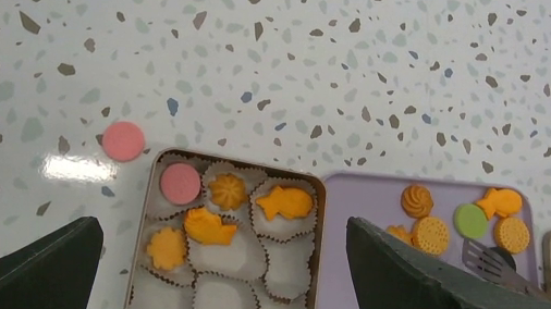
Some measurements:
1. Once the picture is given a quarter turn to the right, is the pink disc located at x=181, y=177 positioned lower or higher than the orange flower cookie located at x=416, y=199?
Higher
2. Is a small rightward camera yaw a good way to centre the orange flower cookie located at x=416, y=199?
Yes
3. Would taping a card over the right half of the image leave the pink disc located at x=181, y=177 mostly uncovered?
Yes
